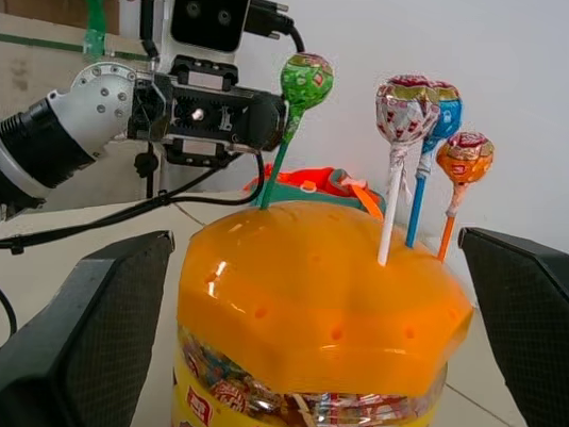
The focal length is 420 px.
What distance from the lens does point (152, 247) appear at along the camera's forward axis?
91mm

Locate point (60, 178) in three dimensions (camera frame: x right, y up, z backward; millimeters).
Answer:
(-157, 25, -299)

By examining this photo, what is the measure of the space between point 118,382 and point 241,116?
6.92 inches

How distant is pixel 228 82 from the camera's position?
23.5 centimetres

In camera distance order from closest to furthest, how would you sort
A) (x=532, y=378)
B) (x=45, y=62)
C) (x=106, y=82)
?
1. (x=532, y=378)
2. (x=106, y=82)
3. (x=45, y=62)

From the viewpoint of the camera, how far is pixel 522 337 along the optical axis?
0.07 metres

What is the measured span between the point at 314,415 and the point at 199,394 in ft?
0.20

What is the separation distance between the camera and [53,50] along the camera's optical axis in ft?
3.40

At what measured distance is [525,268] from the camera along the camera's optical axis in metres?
0.07

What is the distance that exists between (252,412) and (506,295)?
13.7 cm

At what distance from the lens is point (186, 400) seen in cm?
21.3

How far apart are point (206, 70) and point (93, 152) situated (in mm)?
117

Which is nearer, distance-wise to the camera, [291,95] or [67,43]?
[291,95]

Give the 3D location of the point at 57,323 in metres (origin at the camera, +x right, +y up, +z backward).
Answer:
(-0.034, -0.016, -0.062)

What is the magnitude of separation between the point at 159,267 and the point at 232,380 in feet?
0.36

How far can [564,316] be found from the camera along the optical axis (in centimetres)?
6.3

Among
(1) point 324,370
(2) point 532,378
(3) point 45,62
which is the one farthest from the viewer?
(3) point 45,62

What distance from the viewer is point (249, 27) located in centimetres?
24.3

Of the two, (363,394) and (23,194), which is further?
(23,194)

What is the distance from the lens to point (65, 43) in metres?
1.05

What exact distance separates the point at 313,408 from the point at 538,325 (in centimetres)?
12.6

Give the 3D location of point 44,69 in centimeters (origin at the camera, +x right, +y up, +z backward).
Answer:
(-58.0, 34.7, -103.2)

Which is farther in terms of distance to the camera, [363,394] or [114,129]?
[114,129]
